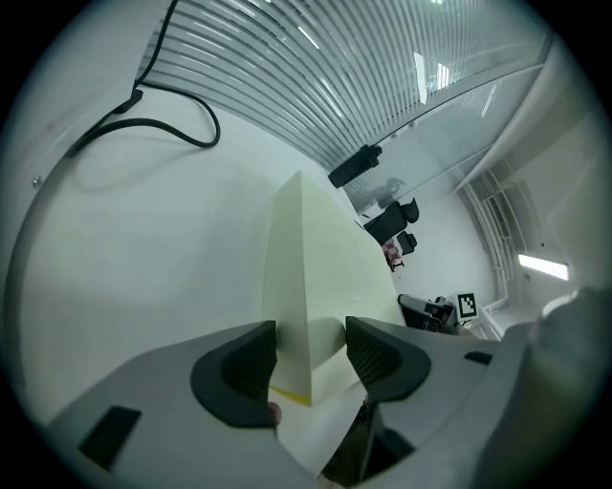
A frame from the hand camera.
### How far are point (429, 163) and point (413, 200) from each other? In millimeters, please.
435 millimeters

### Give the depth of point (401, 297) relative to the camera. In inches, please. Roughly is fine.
11 inches

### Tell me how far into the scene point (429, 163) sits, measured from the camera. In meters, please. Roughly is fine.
0.82 meters

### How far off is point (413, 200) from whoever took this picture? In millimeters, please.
1201 millimeters

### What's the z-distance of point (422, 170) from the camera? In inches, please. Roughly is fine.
35 inches

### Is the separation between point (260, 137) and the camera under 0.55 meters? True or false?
true

